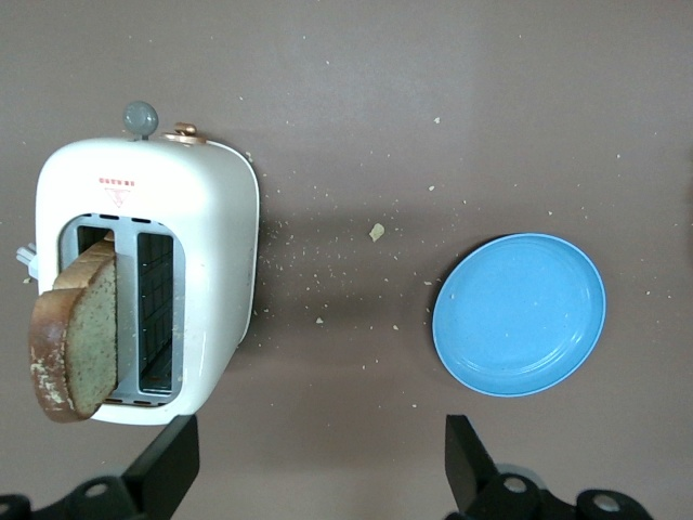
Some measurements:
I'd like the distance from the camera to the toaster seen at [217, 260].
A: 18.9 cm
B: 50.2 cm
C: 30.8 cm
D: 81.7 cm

C: 30.8 cm

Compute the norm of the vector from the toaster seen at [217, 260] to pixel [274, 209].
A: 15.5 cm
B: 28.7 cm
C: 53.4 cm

A: 15.5 cm

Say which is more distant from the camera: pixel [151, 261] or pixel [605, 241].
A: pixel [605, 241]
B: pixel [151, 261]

A: pixel [605, 241]

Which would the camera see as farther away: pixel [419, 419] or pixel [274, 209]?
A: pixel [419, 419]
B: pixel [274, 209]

A: pixel [419, 419]

